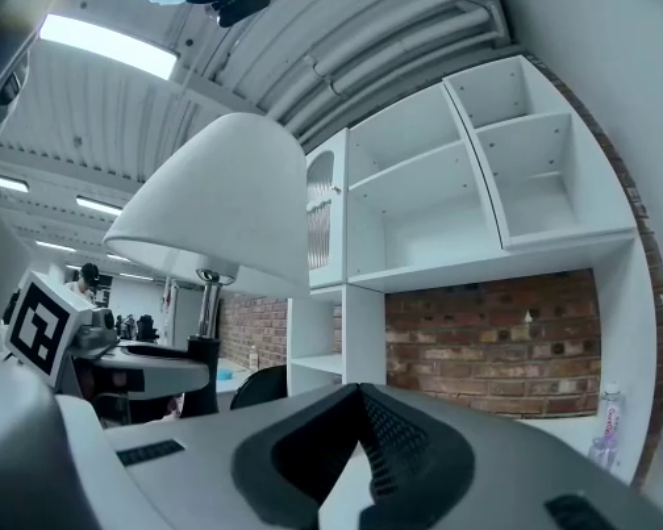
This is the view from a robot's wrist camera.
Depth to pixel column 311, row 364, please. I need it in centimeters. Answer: 58.7 centimeters
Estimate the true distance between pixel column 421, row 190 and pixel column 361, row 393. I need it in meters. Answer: 0.677 meters
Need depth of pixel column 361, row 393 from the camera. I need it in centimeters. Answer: 8.6 centimeters
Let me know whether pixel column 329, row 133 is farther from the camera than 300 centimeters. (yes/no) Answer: No
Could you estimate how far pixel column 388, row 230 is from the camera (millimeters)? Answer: 786 millimeters
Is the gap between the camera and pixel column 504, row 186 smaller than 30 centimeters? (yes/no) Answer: No
